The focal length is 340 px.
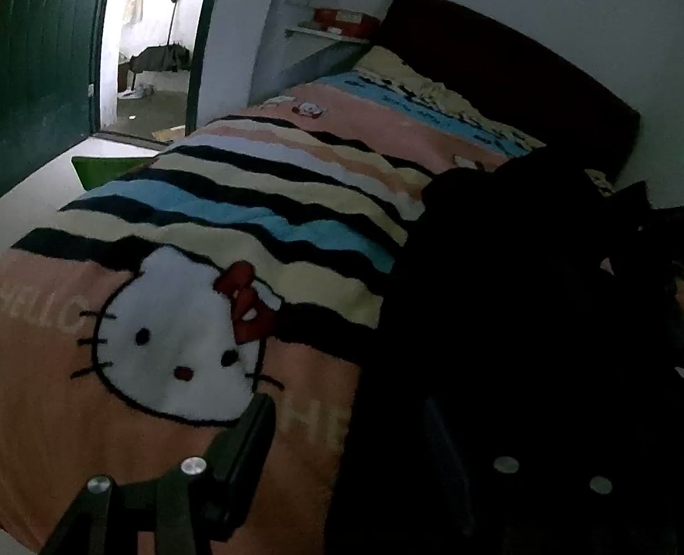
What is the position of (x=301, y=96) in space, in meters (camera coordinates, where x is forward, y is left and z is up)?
(0.818, 0.111, 0.491)

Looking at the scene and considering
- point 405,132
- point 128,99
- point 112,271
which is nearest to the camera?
point 112,271

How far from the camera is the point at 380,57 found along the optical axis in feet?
4.514

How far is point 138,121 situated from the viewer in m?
1.677

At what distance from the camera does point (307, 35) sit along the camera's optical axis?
1173 millimetres

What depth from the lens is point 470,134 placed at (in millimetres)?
1091

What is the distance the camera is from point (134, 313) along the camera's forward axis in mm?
202

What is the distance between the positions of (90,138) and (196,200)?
1.831 meters

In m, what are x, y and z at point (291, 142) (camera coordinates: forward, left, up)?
(0.503, 0.080, 0.215)

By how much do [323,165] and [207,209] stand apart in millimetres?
192

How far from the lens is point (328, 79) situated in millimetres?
1124

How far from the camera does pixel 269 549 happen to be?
0.414 feet

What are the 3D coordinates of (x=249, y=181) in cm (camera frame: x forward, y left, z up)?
(39.7, 11.4, 12.0)

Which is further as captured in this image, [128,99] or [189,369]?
[128,99]

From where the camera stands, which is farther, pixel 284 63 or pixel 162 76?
pixel 162 76

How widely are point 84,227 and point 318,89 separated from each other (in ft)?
2.925

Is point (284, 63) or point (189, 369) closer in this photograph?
point (189, 369)

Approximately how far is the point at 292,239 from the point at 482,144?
975 mm

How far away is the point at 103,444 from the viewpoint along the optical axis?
140 mm

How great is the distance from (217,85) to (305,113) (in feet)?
2.724

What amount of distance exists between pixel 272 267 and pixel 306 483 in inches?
6.70

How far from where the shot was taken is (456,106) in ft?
4.385

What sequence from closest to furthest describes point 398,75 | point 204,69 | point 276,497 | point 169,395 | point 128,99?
point 276,497
point 169,395
point 204,69
point 398,75
point 128,99
